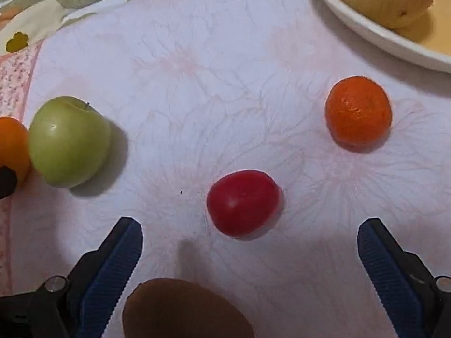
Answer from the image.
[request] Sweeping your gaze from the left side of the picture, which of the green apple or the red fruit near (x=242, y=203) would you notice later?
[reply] the red fruit
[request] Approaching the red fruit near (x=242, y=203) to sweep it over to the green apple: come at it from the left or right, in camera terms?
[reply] right
